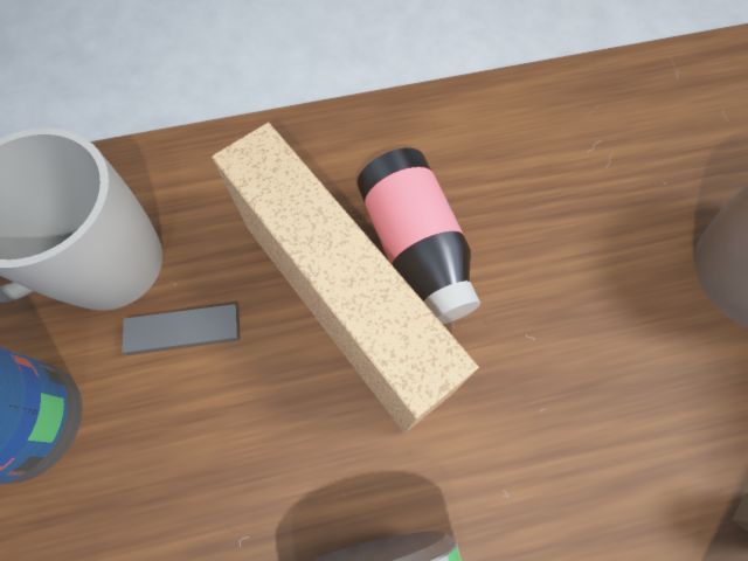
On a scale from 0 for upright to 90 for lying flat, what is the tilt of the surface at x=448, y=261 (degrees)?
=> 61
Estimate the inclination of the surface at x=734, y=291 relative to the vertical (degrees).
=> 8
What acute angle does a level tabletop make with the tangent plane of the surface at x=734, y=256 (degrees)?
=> 86
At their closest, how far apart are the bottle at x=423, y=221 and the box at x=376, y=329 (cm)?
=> 1.3
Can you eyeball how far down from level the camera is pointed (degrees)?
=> 69
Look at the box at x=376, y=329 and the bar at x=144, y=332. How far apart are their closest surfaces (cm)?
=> 3.4
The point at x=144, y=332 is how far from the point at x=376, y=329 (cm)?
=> 15.9
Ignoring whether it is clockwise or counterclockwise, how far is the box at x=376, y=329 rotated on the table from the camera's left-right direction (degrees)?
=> 52
